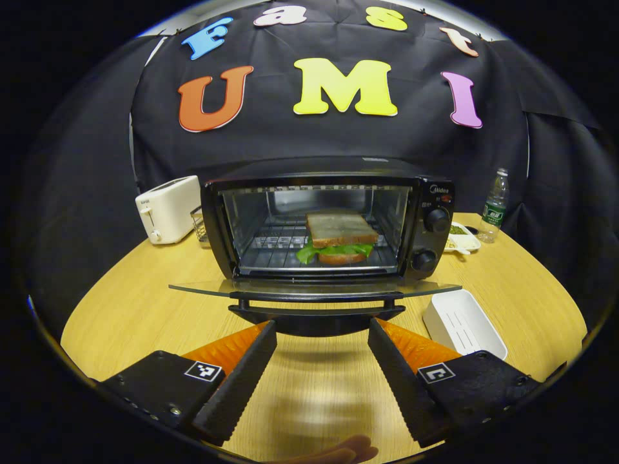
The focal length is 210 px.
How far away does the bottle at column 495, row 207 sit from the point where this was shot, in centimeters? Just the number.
32

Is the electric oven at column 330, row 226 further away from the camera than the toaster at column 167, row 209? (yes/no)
No

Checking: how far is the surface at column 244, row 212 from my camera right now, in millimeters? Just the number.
314

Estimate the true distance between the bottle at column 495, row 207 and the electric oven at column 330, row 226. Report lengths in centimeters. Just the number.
38

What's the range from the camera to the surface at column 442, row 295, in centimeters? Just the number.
20

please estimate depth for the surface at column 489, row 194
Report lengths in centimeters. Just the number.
32

